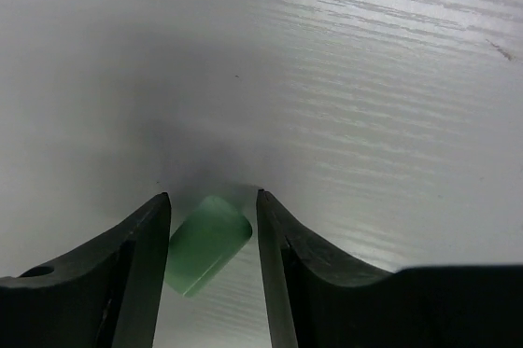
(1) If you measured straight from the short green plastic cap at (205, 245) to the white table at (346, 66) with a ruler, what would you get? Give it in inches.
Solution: around 3.3in
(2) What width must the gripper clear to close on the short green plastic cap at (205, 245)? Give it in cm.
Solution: around 2.3cm
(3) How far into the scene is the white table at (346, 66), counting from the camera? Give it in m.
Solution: around 0.135m
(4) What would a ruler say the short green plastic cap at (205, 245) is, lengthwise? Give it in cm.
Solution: around 4.0cm
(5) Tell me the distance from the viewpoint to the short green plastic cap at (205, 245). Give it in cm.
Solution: around 14.1cm
